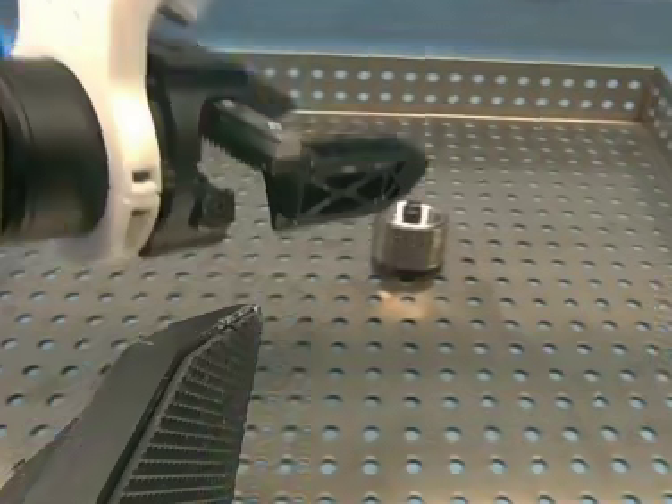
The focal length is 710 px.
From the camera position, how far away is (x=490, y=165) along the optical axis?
44.2cm

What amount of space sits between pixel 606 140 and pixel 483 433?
0.892 feet

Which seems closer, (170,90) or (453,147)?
(170,90)

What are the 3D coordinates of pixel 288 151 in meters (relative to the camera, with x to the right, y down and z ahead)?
(-0.014, -0.030, 0.214)

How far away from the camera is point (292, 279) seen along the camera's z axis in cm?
35.8

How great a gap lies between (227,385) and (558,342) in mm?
254

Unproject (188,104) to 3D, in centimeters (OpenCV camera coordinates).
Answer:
(-4.1, -4.2, 20.6)

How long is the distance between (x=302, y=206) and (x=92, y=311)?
15.6 cm

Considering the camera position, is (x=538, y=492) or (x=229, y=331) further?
(x=538, y=492)

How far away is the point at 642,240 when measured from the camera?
380mm

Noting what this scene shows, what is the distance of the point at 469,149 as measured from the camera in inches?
17.88

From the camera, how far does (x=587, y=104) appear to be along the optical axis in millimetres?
473

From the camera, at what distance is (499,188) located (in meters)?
0.42

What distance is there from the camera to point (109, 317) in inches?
13.30

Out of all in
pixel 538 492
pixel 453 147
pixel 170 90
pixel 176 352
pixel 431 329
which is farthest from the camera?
pixel 453 147

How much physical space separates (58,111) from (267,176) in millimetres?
61

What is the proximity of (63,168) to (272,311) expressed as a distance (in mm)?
166

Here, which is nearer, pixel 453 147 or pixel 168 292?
pixel 168 292

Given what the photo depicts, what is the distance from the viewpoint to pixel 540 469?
264 mm

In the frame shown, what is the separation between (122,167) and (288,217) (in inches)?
2.34

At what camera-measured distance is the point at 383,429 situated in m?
0.28

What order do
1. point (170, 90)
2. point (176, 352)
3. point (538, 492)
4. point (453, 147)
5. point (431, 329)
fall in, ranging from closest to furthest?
point (176, 352) → point (170, 90) → point (538, 492) → point (431, 329) → point (453, 147)

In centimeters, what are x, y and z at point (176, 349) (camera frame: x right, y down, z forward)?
(-1.8, 1.1, 8.3)
